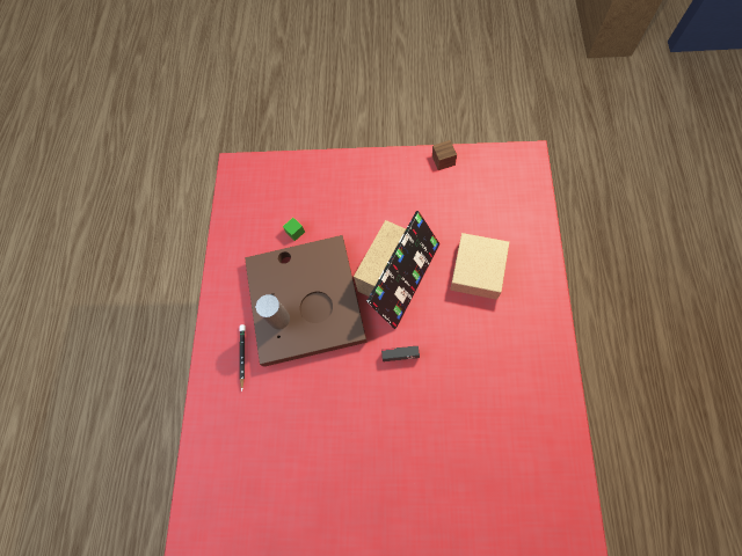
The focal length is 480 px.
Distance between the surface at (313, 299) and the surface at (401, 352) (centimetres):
15.0
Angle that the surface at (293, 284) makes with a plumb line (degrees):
90
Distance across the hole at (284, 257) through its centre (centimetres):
2.0
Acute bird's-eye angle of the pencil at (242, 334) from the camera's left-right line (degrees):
85
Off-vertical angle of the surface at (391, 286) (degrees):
27
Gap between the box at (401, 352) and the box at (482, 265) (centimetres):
9.8
